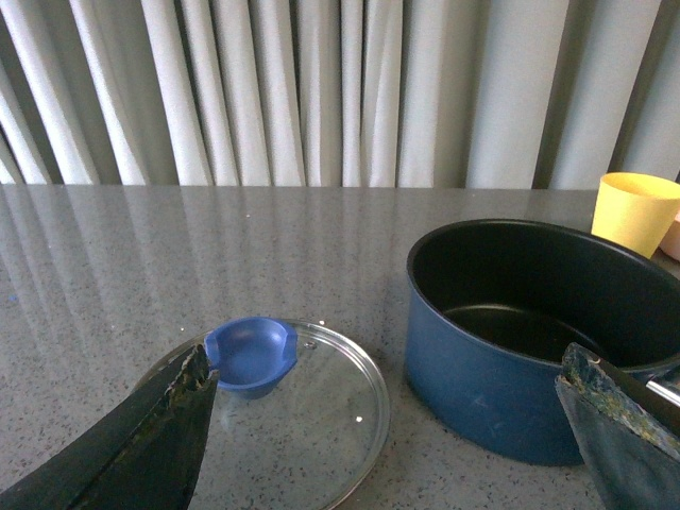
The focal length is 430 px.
planar fingertip move to the blue knob at <251, 354> (millimetres) = left: 64 and down: 113
the pot at <530, 341> axial distance ahead of gripper (millimetres) = 184
the pot at <530, 341> L/R of the gripper = right
